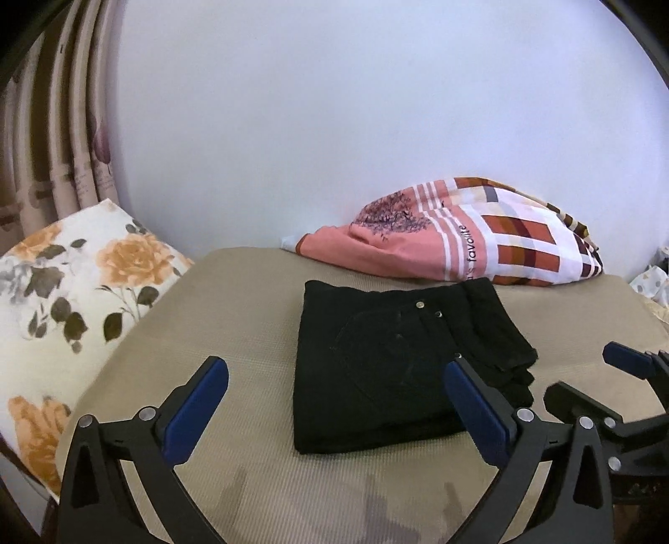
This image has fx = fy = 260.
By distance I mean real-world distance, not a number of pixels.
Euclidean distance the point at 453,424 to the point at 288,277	349 mm
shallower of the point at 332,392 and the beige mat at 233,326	the point at 332,392
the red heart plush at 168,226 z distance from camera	red heart plush not found
